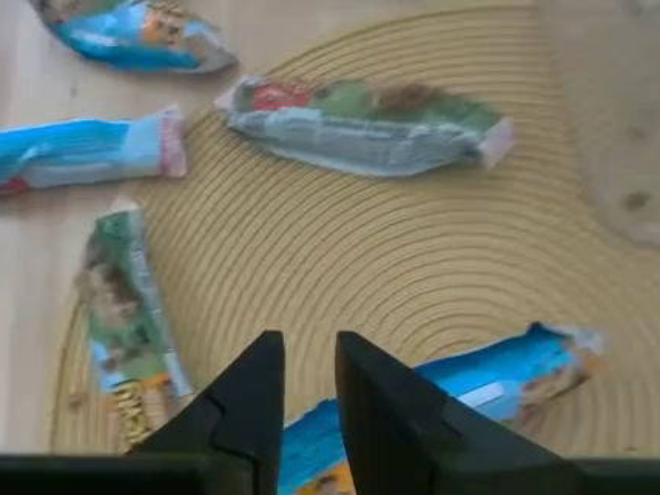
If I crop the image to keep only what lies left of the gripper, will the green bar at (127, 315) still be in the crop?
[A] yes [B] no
[A]
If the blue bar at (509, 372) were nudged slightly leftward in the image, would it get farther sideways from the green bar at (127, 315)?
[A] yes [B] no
[B]
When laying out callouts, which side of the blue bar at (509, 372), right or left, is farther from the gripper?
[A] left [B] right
[B]
